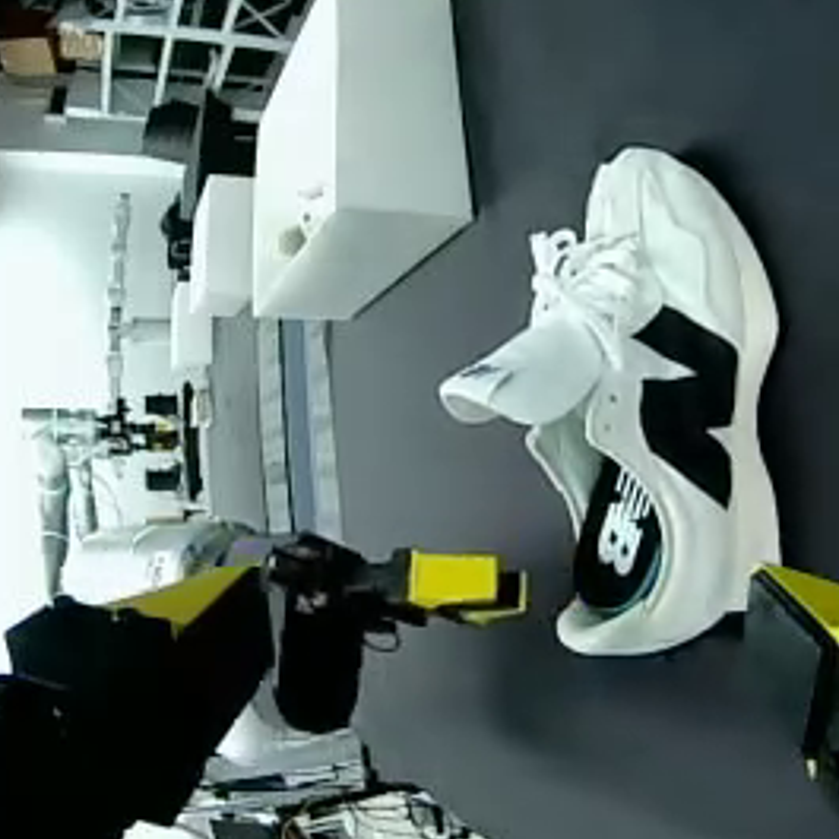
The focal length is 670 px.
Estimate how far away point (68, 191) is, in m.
4.138
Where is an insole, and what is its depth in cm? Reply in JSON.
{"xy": [622, 549], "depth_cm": 33.1}
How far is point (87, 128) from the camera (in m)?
4.165
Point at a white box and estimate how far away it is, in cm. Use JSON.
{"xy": [359, 188], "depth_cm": 57.1}
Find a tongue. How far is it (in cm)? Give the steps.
Position in the image: (542, 368)
Endpoints: (501, 345), (550, 422)
Apparent size = √((550 − 501)² + (422 − 345)²) = 91 px
True size ≈ 4.6 cm
Depth = focal length × true size / apparent size = 670 × 4.6 / 91 = 33.9 cm
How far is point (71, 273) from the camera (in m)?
4.067
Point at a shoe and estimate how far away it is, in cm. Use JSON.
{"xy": [634, 375], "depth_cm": 32.8}
